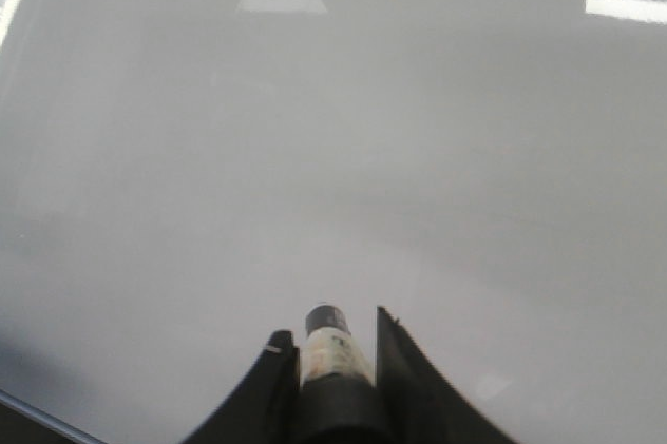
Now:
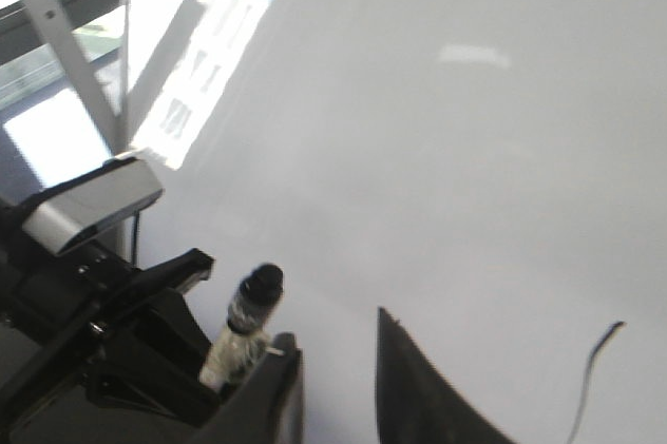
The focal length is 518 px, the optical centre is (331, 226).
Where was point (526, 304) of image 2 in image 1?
[306, 223]
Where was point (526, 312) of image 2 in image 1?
[308, 232]
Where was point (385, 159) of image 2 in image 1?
[121, 73]
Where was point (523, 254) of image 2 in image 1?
[294, 165]
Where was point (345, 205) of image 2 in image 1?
[88, 141]
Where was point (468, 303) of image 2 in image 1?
[248, 234]
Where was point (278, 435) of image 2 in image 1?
on the gripper
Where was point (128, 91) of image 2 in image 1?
out of view
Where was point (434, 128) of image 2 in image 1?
[167, 22]
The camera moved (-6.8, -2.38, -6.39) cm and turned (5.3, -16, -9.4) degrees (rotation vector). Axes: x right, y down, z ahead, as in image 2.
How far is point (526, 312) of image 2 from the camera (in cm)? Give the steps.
Same point in image 1: (308, 232)
Lens distortion: small
With the camera's turn undone = (308, 232) rotated by (-5.3, 16, 9.4) degrees = (450, 289)
Shift in x = 450 − 526 = -76 px
Pixels from centre = 450 − 331 = 119 px
Depth = (focal length × move right − pixels from centre × move ahead) / shift = (518 × (-6.8) − 119 × (-6.39)) / (-76) = (-3522.4 − (-760.41)) / (-76) = -2761.99 / (-76) = 36.3 cm
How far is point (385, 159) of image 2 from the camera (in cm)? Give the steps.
Same point in image 1: (121, 73)
Lens distortion: small
With the camera's turn undone = (121, 73) rotated by (-5.3, 16, 9.4) degrees = (299, 114)
Shift in x = 299 − 385 = -86 px
Pixels from centre = 299 − 331 = -32 px
Depth = (focal length × move right − pixels from centre × move ahead) / shift = (518 × (-6.8) − (-32) × (-6.39)) / (-86) = (-3522.4 − 204.48) / (-86) = -3726.88 / (-86) = 43.3 cm
